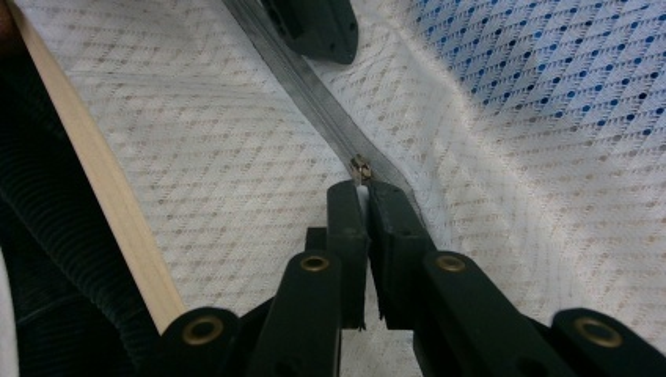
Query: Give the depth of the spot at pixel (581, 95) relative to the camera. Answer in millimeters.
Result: 112
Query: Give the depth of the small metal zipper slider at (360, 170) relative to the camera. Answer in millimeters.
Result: 104
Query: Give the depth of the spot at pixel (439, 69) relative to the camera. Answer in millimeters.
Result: 134
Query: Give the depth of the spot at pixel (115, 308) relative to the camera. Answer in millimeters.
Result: 126
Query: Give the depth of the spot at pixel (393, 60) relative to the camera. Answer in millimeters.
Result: 133
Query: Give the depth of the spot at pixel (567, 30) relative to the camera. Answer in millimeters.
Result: 113
